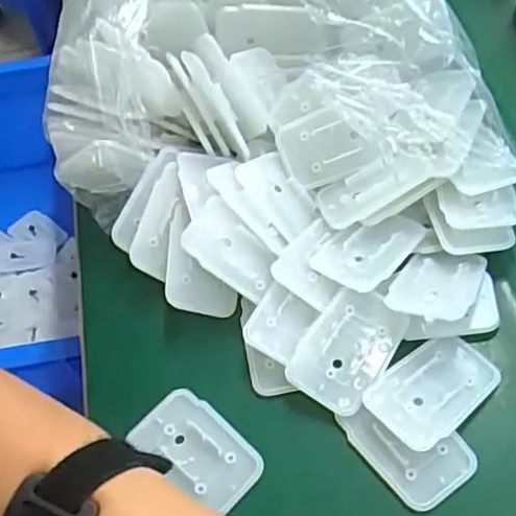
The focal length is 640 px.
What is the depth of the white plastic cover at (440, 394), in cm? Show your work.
Endpoints: (472, 346), (389, 431)
Actual size ≈ 6.1 cm
Apparent size = √((472 - 389)² + (431 - 346)²) = 119 px
Depth = focal length × actual size / apparent size = 640 × 6.1 / 119 = 32.8 cm
